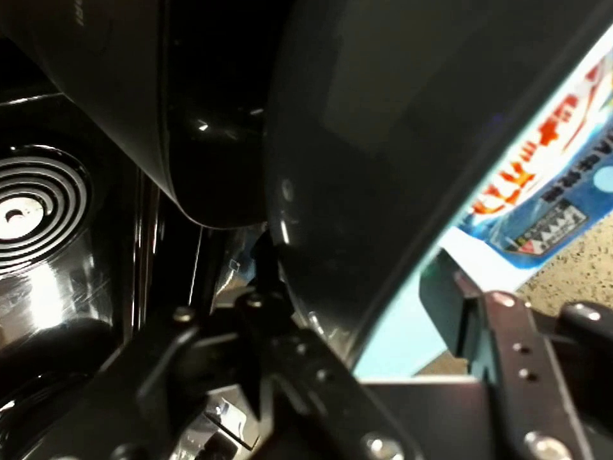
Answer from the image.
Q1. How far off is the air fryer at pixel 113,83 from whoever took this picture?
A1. 21 cm

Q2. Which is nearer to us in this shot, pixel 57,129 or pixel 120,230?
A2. Pixel 57,129

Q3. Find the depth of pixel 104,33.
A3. 20 cm

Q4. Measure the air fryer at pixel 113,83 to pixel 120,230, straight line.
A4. 40 cm

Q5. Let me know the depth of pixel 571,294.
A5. 39 cm

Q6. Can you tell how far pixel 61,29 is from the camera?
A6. 23 cm

